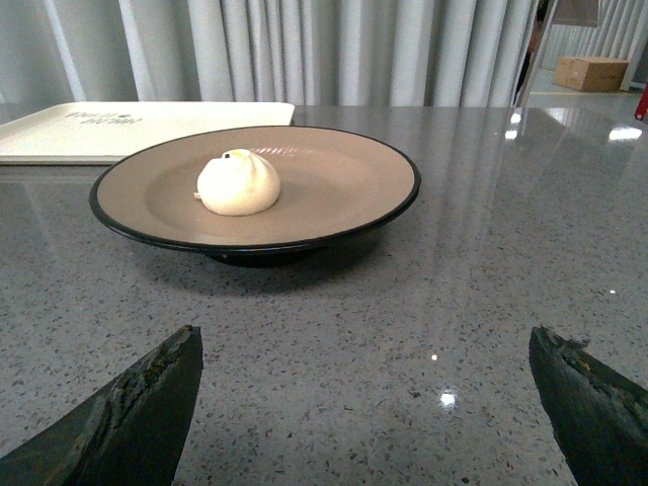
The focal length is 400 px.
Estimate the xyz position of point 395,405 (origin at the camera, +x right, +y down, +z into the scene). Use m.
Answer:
(0.031, 0.069, 0.177)

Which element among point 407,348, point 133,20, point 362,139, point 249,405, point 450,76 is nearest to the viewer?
point 249,405

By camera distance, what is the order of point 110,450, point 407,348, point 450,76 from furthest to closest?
1. point 450,76
2. point 407,348
3. point 110,450

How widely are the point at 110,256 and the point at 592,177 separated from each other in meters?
0.462

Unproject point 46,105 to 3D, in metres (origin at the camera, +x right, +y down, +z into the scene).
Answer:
(-0.495, -0.253, 0.710)

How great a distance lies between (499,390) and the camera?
185 millimetres

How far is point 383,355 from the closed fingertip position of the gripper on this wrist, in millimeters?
109

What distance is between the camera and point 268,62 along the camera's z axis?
660 mm

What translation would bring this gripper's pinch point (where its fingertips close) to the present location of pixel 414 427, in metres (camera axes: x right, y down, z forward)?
(0.030, 0.053, 0.067)

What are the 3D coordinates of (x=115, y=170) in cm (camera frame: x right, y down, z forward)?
(-15.2, -5.6, 29.2)

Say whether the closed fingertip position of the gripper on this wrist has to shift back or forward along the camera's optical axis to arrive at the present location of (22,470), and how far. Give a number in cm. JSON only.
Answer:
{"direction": "back", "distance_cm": 4.3}

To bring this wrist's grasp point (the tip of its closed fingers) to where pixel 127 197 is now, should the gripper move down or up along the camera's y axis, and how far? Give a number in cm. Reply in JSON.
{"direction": "up", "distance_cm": 5.6}

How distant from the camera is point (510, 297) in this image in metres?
0.245

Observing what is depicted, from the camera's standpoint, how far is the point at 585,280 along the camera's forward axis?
0.260 m

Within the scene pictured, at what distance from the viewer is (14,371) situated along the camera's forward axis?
0.633ft

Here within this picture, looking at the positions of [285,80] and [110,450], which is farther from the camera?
[285,80]

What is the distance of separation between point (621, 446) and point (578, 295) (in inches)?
7.98

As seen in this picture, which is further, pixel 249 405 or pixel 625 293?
pixel 625 293

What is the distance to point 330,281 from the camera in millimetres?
256

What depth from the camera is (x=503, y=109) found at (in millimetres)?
694

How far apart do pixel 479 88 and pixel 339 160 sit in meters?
0.485

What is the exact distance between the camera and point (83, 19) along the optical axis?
2.166 feet

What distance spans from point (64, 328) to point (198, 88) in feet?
1.917

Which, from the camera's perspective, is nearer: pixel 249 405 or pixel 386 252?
pixel 249 405

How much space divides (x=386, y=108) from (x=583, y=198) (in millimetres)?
401

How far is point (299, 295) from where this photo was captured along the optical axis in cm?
24.5

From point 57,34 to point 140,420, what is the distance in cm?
80.2
